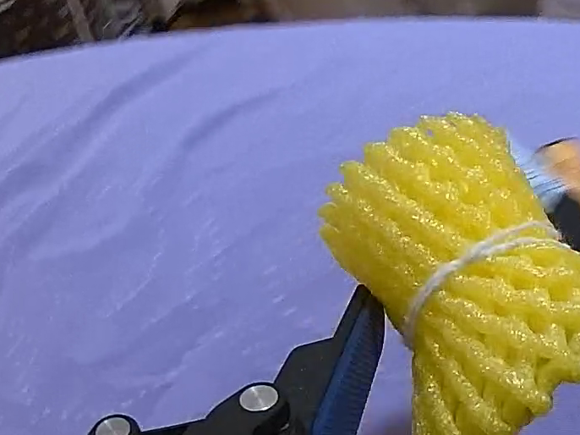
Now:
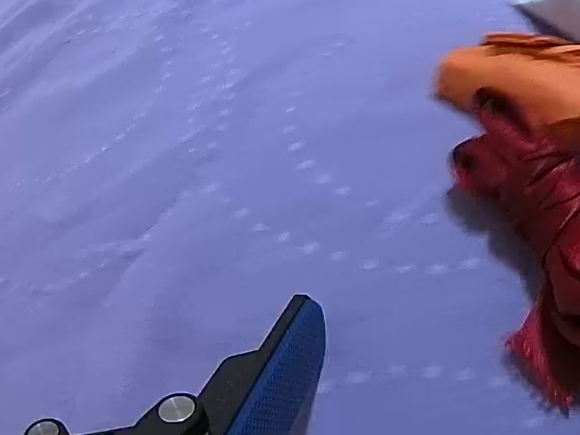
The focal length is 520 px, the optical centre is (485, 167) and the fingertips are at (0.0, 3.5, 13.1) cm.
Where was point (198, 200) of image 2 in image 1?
[211, 344]
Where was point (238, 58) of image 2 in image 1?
[221, 228]
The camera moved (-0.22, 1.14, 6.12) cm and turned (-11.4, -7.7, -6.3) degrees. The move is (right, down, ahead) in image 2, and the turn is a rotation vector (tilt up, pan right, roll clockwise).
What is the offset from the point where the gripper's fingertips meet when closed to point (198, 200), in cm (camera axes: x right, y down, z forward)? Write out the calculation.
Same point in image 1: (211, 344)
Lens distortion: too large to triangulate
Depth ~ 13.8 cm
Right of the camera ~ -8.6 cm
Down from the camera ~ 1.0 cm
From the fingertips = (right, down, depth) - fingertips = (-8.6, 1.0, 13.8) - (0.0, 3.5, 13.1) = (-8.6, -2.5, 0.7) cm
If I closed now, would that point be between the fingertips? no
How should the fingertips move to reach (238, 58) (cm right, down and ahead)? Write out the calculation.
Same point in image 1: (221, 228)
Lens distortion: too large to triangulate
Depth ~ 17.4 cm
Right of the camera ~ -9.2 cm
Down from the camera ~ -4.0 cm
From the fingertips = (right, down, depth) - fingertips = (-9.2, -4.0, 17.4) - (0.0, 3.5, 13.1) = (-9.2, -7.5, 4.3) cm
If I closed now, would that point be between the fingertips? no
